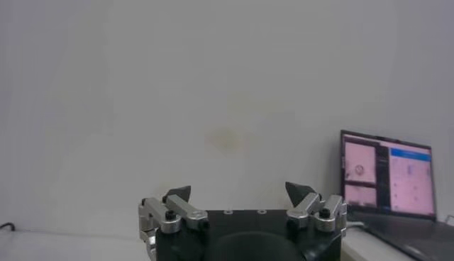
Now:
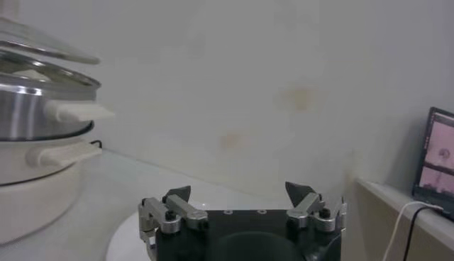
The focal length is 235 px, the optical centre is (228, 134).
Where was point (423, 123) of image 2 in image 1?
[336, 144]
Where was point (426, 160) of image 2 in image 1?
[346, 177]
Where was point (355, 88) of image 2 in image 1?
[275, 122]
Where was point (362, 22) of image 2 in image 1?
[268, 64]
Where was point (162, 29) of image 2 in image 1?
[76, 92]
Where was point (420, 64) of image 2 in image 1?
[324, 94]
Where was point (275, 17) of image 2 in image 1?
[189, 68]
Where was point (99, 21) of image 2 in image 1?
[2, 91]
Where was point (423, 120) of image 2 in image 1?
[336, 142]
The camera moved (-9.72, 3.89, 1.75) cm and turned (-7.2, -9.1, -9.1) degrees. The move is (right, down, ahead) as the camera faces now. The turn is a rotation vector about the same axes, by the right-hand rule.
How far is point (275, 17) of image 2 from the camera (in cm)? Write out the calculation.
Same point in image 1: (189, 68)
Lens distortion: small
Corrected for the turn = (189, 68) rotated by (7.2, 9.1, 9.1) degrees = (239, 33)
Parallax in x = 239 - 275 = -36 px
Pixels from centre = 239 - 228 = 11 px
Depth = (focal length * move right - pixels from centre * move ahead) / parallax = (235 * (-9.72) - 11 * 1.75) / (-36) = (-2284.2 - 19.25) / (-36) = -2303.45 / (-36) = 64.0 cm
